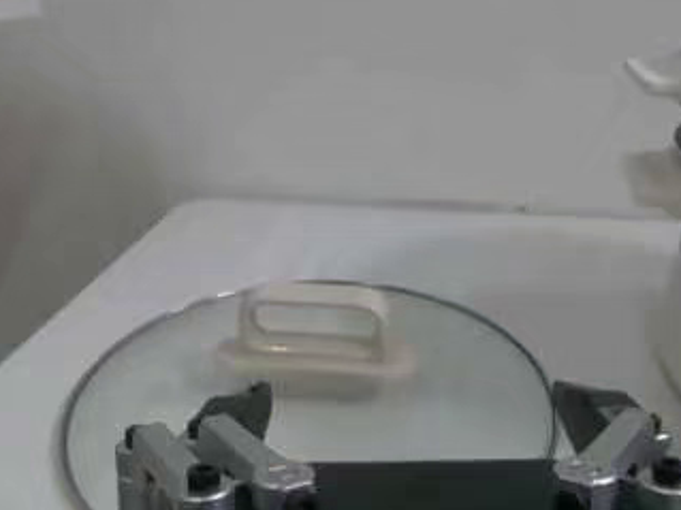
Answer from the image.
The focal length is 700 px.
Which is farther out, the surface at column 434, row 359 or the surface at column 267, row 94?
1) the surface at column 267, row 94
2) the surface at column 434, row 359

1

From this vantage point, how far off is the surface at column 517, row 118?
1) 96.0 cm
2) 68.0 cm

2

Of the surface at column 545, row 308 and the surface at column 536, row 131, which lies nearer to the camera?
1) the surface at column 536, row 131
2) the surface at column 545, row 308

2

how far away is the surface at column 660, row 259 from the camera in this shot
1) 60.2 cm
2) 23.5 cm
3) 96.5 cm
4) 37.6 cm

1

